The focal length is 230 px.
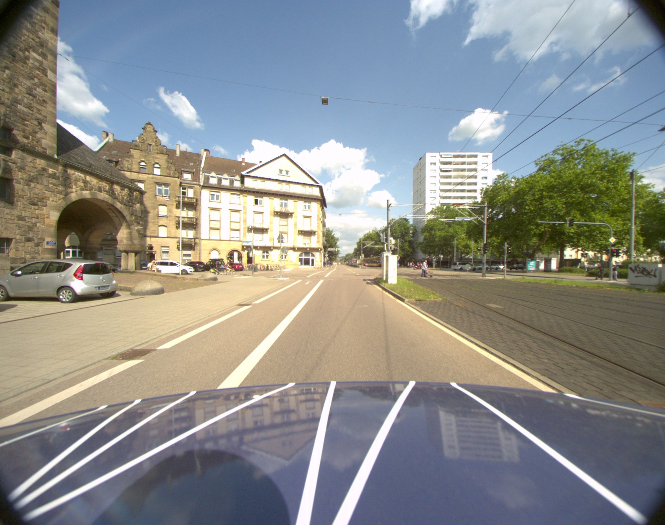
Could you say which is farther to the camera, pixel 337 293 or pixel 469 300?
pixel 337 293

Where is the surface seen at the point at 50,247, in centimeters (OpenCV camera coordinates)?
(-1462, -92, 1207)

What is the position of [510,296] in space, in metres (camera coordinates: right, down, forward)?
(8.05, 1.45, 10.66)

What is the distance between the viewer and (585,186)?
32184 mm

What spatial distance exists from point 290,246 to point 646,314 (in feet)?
150

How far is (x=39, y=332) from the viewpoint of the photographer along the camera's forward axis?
5628mm

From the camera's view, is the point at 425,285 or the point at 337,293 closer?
the point at 337,293

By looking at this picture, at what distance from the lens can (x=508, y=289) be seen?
13.9 m

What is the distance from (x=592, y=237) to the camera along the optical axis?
37989mm

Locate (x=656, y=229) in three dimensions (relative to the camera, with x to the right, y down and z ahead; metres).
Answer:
(59.74, -6.59, 43.18)

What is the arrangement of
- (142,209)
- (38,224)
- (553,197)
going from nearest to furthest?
(38,224) → (142,209) → (553,197)

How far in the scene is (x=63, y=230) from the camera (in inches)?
660

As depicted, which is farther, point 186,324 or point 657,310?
point 657,310

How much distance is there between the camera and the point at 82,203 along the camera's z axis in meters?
15.5

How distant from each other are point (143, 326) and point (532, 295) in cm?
1543

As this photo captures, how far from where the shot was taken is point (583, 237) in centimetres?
3458

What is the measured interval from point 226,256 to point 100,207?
1155 inches

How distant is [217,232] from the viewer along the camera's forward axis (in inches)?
1725

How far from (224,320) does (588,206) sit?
163 ft

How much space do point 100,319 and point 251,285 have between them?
9648 millimetres

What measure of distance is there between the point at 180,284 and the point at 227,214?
32.2 metres

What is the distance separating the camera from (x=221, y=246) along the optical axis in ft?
144

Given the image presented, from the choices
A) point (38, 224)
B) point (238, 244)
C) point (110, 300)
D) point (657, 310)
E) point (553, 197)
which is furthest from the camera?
point (238, 244)
